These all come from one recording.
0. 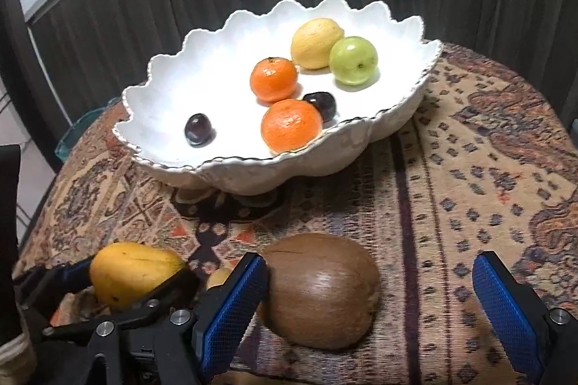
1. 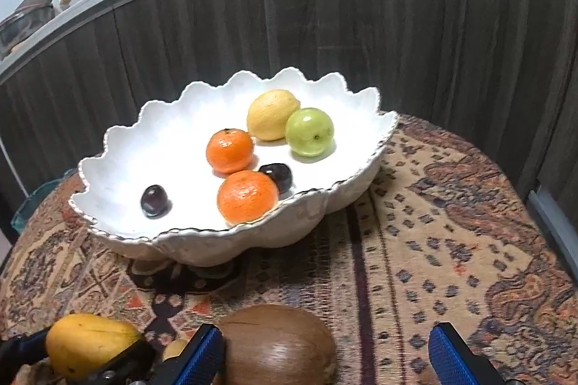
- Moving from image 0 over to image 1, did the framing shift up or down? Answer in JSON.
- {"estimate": "up"}
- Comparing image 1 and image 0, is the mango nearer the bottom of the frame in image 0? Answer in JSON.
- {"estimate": "no"}
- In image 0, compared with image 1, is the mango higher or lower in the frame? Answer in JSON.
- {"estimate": "higher"}
